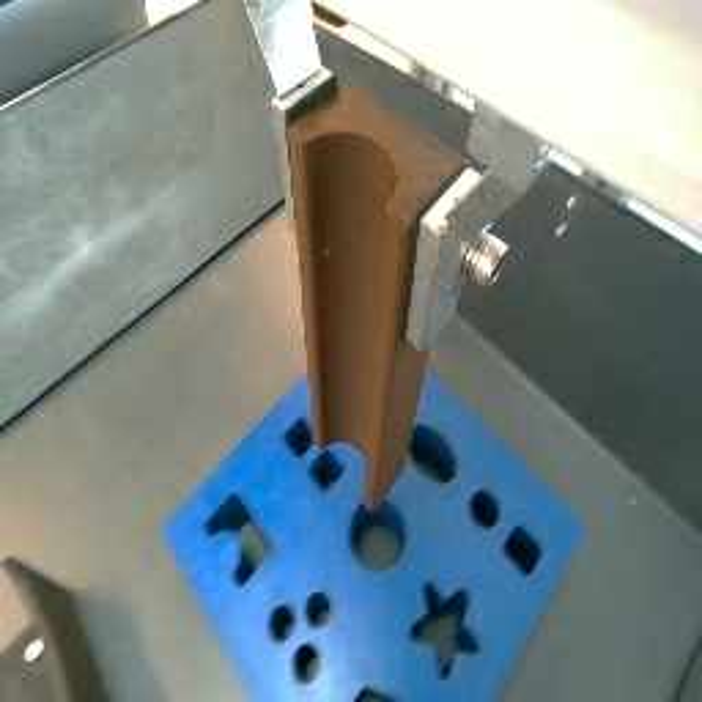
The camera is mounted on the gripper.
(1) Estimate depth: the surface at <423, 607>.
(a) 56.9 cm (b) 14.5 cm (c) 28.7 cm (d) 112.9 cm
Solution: c
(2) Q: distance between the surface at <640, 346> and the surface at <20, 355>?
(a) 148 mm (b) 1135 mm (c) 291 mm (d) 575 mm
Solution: d
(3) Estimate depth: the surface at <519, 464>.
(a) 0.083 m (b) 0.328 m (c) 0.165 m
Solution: b
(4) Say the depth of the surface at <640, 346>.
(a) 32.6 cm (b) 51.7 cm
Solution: a
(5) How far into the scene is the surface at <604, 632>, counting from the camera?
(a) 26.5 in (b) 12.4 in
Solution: b
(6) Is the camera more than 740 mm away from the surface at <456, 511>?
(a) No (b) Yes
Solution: a
